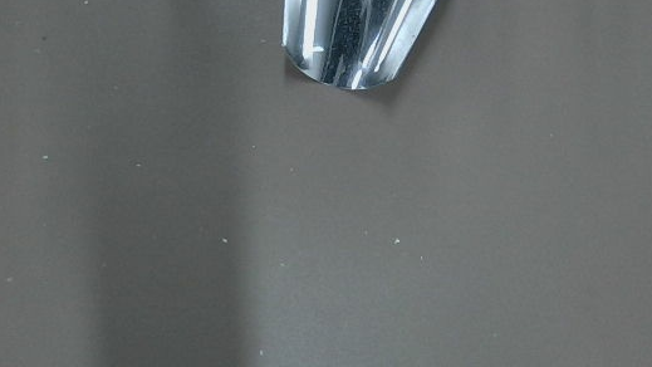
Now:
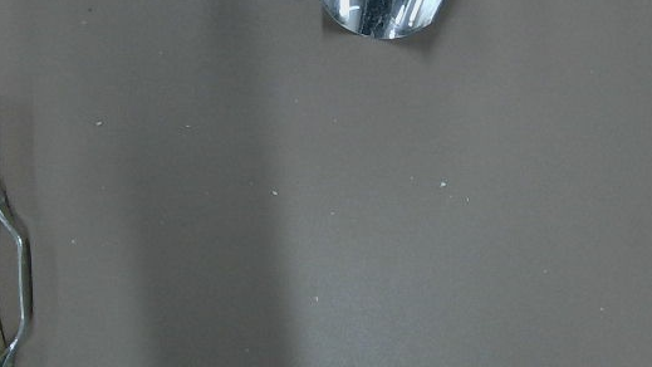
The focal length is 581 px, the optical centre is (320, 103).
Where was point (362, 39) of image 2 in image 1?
[324, 88]
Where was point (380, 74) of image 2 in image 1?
[340, 124]
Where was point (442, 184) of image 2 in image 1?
[396, 240]
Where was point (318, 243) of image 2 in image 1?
[267, 294]
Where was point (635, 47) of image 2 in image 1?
[595, 112]
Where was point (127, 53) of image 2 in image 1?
[81, 86]
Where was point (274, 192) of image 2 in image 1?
[224, 239]
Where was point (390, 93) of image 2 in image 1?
[349, 144]
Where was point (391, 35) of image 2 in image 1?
[353, 86]
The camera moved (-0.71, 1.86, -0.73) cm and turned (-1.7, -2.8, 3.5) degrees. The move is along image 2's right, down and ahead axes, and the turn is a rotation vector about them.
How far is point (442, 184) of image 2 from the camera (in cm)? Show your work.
Match in image 1: (396, 240)
Lens distortion: small
Without the rotation = (396, 240) rotated by (1.7, 2.8, -3.5) degrees = (432, 217)
Disparity in y = 217 − 184 = 33 px
Pixels from centre = 217 − 103 = 114 px
Depth = (focal length × move down − pixels from centre × move ahead) ÷ disparity = (581 × 1.86 − 114 × (-0.73)) ÷ 33 = (1080.66 − (-83.22)) ÷ 33 = 1163.88 ÷ 33 = 35.3 cm
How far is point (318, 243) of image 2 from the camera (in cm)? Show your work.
Match in image 1: (267, 294)
Lens distortion: small
Without the rotation = (267, 294) rotated by (1.7, 2.8, -3.5) degrees = (307, 277)
Disparity in y = 277 − 243 = 34 px
Pixels from centre = 277 − 103 = 174 px
Depth = (focal length × move down − pixels from centre × move ahead) ÷ disparity = (581 × 1.86 − 174 × (-0.73)) ÷ 34 = (1080.66 − (-127.02)) ÷ 34 = 1207.68 ÷ 34 = 35.5 cm
